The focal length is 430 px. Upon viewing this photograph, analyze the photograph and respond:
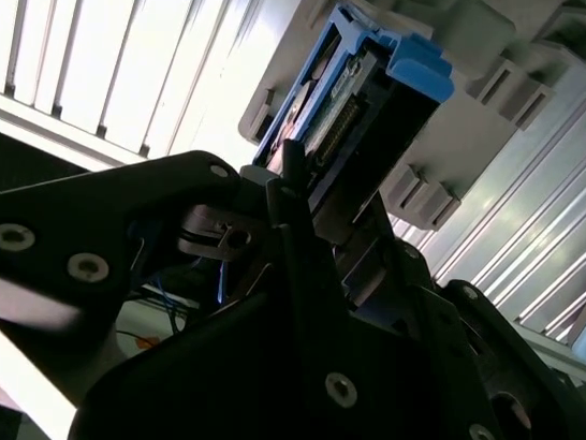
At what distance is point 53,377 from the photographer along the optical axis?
64mm

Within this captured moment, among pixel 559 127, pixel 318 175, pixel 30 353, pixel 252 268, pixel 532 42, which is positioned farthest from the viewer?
pixel 559 127

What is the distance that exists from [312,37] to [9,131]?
0.28 metres

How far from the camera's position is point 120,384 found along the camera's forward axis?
0.198 ft

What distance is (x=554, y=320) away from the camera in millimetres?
479

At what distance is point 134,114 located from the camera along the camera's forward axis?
1.193 ft

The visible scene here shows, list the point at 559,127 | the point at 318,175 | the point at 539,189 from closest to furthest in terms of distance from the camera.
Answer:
the point at 318,175 < the point at 559,127 < the point at 539,189

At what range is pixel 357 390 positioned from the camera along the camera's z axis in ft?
0.23

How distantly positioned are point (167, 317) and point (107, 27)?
118.0 centimetres

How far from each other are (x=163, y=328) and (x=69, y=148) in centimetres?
113.3

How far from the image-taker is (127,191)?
0.09m

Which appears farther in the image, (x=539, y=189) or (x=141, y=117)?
(x=539, y=189)

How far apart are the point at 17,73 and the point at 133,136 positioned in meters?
0.10

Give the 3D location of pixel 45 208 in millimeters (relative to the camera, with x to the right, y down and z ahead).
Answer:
(-45, -2, 77)

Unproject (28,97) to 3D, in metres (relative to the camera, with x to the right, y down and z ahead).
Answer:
(-0.225, -0.105, 0.357)

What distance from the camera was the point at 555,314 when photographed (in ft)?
1.55

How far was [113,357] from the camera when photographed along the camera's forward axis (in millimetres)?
71

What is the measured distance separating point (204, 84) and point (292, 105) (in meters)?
0.17

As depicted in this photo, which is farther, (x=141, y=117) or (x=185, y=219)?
(x=141, y=117)

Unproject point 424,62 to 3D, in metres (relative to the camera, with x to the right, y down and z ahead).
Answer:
(0.036, -0.043, 0.116)

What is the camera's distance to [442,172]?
37.6 cm

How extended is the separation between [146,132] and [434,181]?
0.26 metres

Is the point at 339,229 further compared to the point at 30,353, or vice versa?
the point at 339,229
